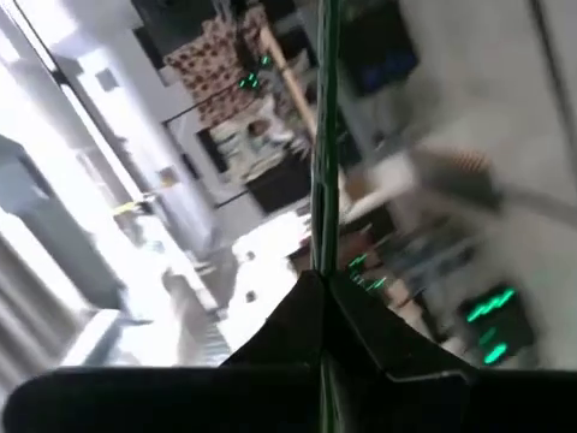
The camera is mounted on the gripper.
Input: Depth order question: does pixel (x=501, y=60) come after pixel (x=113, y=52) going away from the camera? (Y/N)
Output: N
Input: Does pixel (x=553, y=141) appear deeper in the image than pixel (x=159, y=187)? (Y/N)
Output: N
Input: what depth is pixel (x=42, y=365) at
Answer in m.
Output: roughly 2.51 m
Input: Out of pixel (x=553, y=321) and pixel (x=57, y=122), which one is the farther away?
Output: pixel (x=57, y=122)
